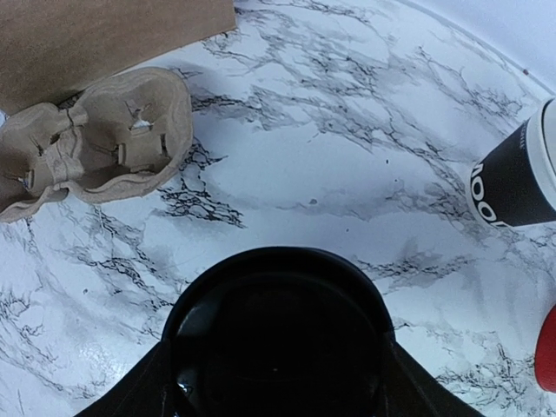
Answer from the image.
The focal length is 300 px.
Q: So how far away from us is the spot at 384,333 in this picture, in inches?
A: Around 3.5 inches.
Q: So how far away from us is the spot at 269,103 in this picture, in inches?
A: Around 9.7 inches.
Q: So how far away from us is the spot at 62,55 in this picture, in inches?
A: Around 8.0 inches.
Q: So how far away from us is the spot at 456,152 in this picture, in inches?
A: Around 9.4 inches.
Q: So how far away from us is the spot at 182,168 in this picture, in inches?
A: Around 9.2 inches.
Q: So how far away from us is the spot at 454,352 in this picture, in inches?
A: Around 7.8 inches.
